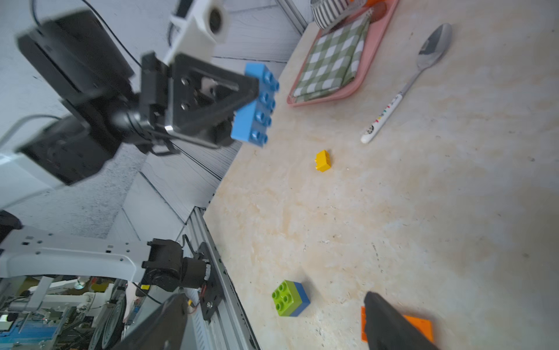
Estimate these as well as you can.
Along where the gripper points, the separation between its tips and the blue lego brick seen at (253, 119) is 12.1 centimetres.
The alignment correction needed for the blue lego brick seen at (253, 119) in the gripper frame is 2.2 centimetres left and 5.8 centimetres up.
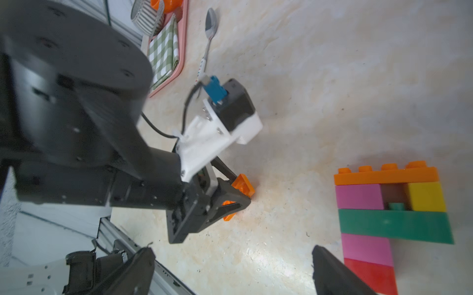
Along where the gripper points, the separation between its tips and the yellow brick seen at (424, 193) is 3.2 centimetres.
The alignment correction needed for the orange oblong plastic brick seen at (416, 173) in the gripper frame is 13.3 centimetres right and 2.4 centimetres up.
